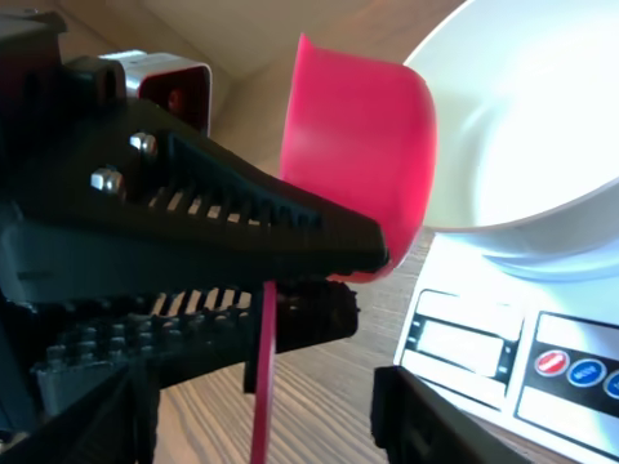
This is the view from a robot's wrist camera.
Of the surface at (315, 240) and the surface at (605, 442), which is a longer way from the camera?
the surface at (605, 442)
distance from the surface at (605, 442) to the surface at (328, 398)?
Straight line: 18.3 cm.
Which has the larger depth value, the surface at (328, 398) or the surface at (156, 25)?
The surface at (156, 25) is more distant.
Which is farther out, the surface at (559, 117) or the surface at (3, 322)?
The surface at (559, 117) is the farther one.
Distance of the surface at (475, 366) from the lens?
Roughly 24.2 cm from the viewpoint.
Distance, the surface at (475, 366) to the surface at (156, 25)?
I get 89.8 cm.
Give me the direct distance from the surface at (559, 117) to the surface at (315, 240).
~23.4 cm
